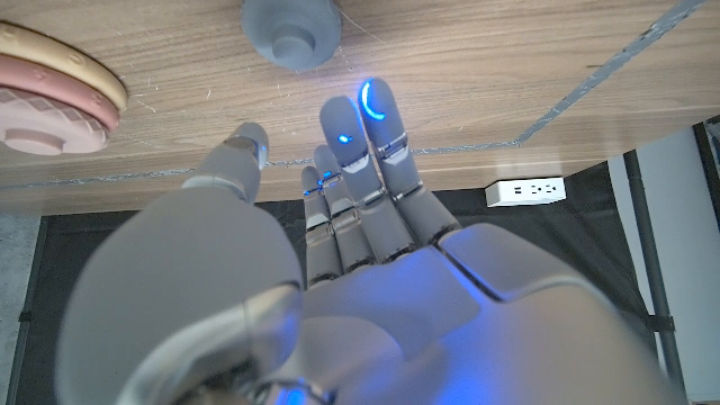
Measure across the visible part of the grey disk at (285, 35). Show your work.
Real size ~ 5.8 cm
Opposite edges: (245, 35), (340, 35)
Size in the image = 340 - 245 = 95 px
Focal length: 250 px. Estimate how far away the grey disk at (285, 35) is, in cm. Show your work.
Depth = focal length * real size / size in the image = 250 * 5.8 / 95 = 15.3 cm
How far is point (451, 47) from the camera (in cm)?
19.3
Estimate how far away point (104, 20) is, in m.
0.160
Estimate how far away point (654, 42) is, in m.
0.195
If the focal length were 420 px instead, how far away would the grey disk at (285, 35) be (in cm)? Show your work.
Depth = focal length * real size / size in the image = 420 * 5.8 / 95 = 25.6 cm
